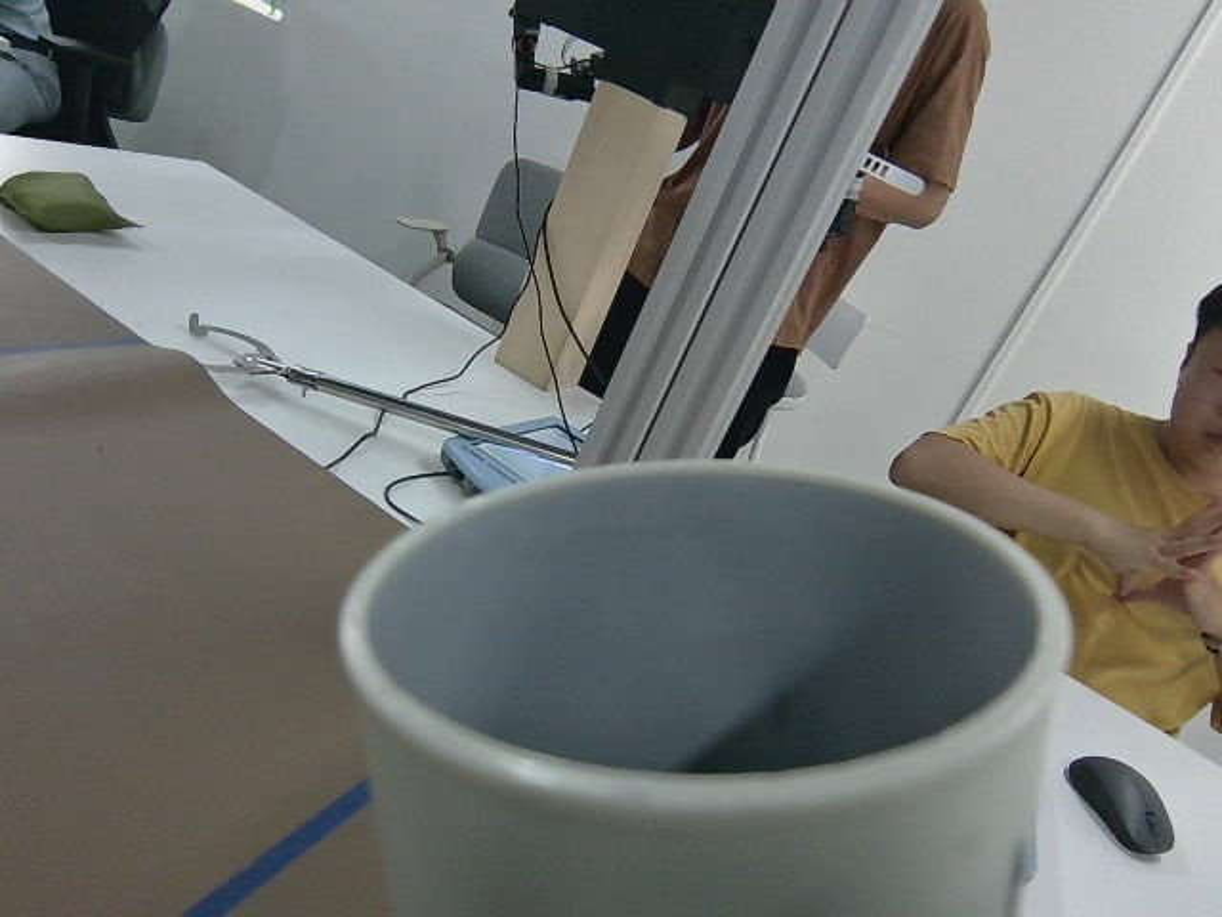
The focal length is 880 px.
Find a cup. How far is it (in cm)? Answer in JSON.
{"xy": [669, 688], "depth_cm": 15.0}
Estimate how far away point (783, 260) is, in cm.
41.4
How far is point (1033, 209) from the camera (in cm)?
206.3
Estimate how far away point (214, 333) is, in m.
0.953
